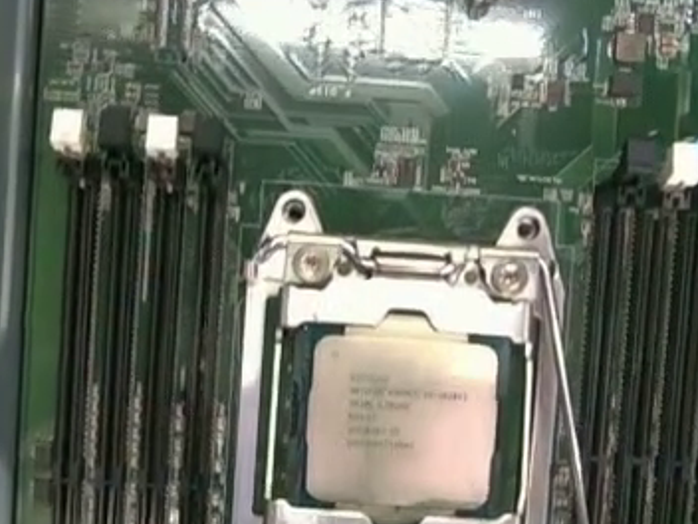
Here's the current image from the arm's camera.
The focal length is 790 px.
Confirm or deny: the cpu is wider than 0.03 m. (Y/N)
Y
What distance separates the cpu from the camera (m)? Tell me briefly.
Approximately 0.185 m.
